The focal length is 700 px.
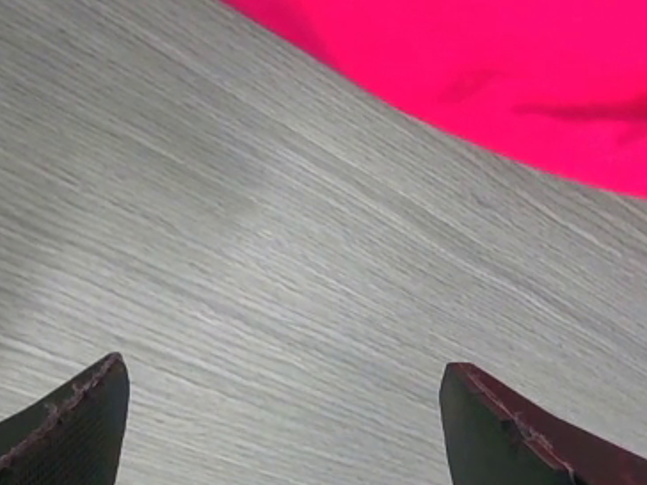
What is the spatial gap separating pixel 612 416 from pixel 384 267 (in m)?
0.164

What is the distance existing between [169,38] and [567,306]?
21.0 centimetres

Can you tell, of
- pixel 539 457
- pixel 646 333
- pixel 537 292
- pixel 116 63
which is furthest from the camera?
pixel 646 333

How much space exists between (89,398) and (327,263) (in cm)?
16.2

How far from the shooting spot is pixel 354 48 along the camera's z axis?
247 mm

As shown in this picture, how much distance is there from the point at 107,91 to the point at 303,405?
0.144m

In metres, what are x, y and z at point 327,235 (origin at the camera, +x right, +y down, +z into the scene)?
(0.002, -0.002, 0.267)

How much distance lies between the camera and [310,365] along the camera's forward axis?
11.06 inches

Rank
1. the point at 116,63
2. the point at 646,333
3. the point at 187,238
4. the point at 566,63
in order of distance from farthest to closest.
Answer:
the point at 646,333 → the point at 566,63 → the point at 187,238 → the point at 116,63

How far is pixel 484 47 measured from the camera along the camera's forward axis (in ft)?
0.867

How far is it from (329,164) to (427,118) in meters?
0.041

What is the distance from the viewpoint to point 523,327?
31.5 centimetres

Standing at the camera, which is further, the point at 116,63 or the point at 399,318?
the point at 399,318

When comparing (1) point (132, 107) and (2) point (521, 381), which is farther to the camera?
(2) point (521, 381)

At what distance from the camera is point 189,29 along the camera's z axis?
228 millimetres

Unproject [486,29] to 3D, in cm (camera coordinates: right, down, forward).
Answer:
(6.0, -7.8, 26.3)

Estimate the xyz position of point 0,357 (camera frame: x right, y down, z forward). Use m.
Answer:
(-0.111, 0.040, 0.235)

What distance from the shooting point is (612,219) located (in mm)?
315

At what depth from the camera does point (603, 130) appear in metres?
0.274

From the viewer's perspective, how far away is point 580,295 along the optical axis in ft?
1.057

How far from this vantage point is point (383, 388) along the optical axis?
29.7 centimetres

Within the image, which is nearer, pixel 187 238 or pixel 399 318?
pixel 187 238
